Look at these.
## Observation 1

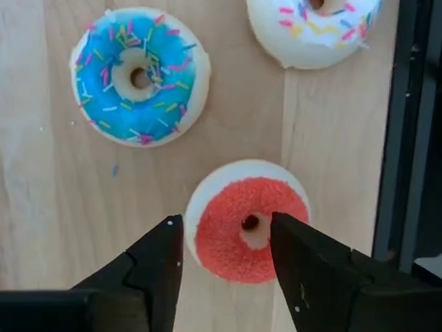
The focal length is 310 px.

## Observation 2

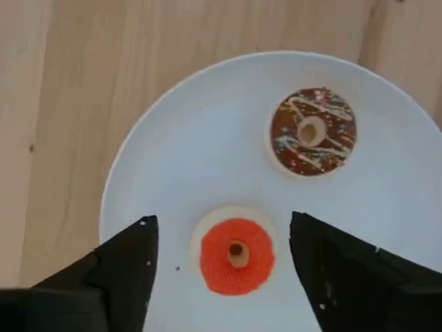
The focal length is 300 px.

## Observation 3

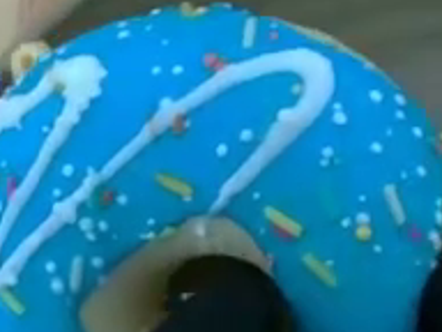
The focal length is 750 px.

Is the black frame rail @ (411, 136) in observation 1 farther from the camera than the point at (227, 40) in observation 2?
No
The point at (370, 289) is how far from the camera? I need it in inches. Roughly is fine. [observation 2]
3 in
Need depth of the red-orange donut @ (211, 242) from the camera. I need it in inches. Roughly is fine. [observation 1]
5 in
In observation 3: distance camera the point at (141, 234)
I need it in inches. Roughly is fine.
3 in
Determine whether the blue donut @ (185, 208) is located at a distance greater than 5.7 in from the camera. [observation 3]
No
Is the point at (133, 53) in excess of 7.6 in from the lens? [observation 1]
No
